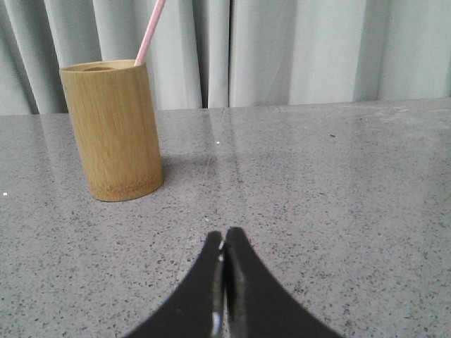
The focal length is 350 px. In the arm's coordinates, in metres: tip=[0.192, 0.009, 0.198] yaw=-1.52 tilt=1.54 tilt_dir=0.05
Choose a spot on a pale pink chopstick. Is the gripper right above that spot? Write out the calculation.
Pale pink chopstick: pixel (144, 47)
Going straight down, the gripper lands: below the picture
Error right in the picture ≈ -0.073 m
Error up in the picture ≈ 0.248 m
Picture right, in the arm's axes = (cos(yaw), sin(yaw)) = (cos(-1.52), sin(-1.52)) = (0.051, -0.999)
Picture up, in the arm's axes = (-sin(yaw), cos(yaw)) = (0.999, 0.051)
Move = error right × picture right + error up × picture up = -0.073 × (0.051, -0.999) + 0.248 × (0.999, 0.051) = (0.244, 0.086) m
Goal = tip + move = (0.192, 0.009) + (0.244, 0.086) = (0.436, 0.095) m
Length of the move = √(0.244² + 0.086²) = 0.259 m
Lined up (within 0.02 m)? 0.259 ≥ 0.02, so no
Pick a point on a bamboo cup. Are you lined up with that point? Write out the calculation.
Bamboo cup: pixel (107, 93)
Going straight down, the gripper lands: below the picture
Error right in the picture ≈ -0.104 m
Error up in the picture ≈ 0.208 m
Picture right, in the arm's axes = (cos(yaw), sin(yaw)) = (cos(-1.52), sin(-1.52)) = (0.051, -0.999)
Picture up, in the arm's axes = (-sin(yaw), cos(yaw)) = (0.999, 0.051)
Move = error right × picture right + error up × picture up = -0.104 × (0.051, -0.999) + 0.208 × (0.999, 0.051) = (0.202, 0.115) m
Goal = tip + move = (0.192, 0.009) + (0.202, 0.115) = (0.394, 0.124) m
Length of the move = √(0.202² + 0.115²) = 0.232 m
Lined up (within 0.02 m)? 0.232 ≥ 0.02, so no
